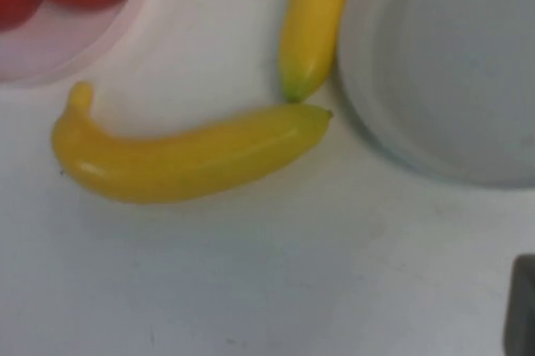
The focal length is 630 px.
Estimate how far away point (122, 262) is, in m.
0.368
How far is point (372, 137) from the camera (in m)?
0.354
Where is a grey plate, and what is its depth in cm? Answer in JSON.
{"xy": [499, 34], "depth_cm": 35.0}
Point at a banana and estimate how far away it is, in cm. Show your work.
Position in the image: (221, 156)
Edges: (52, 137), (292, 161)
Apparent size = √((292 − 52)² + (161 − 137)²) = 241 px
Physical size ≈ 14.6 cm
Distance = focal length × physical size / apparent size = 630 × 14.6 / 241 = 38.2 cm
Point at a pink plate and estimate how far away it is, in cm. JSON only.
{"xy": [60, 41], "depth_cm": 43.5}
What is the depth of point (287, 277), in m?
0.340
